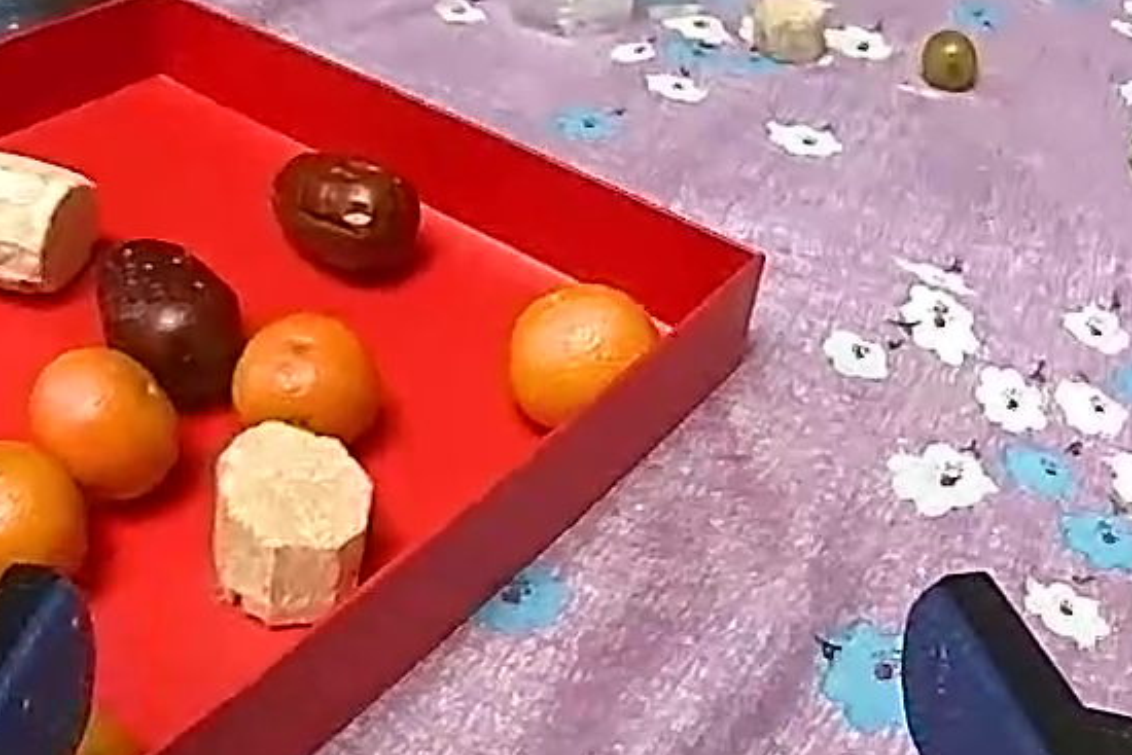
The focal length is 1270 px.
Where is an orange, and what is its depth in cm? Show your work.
Location: (105, 424)
Endpoints: (48, 363), (163, 478)
Size in the image = √((163 - 48)² + (478 - 363)²) = 163 px
Physical size ≈ 3.4 cm
Depth = focal length × physical size / size in the image = 1270 × 3.4 / 163 = 26.5 cm
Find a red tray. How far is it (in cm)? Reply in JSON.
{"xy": [163, 99], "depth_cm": 41.6}
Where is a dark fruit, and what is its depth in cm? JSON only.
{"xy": [163, 303], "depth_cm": 28.0}
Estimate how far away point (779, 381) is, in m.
0.318
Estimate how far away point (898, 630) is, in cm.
24.6
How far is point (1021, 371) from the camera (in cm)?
32.1
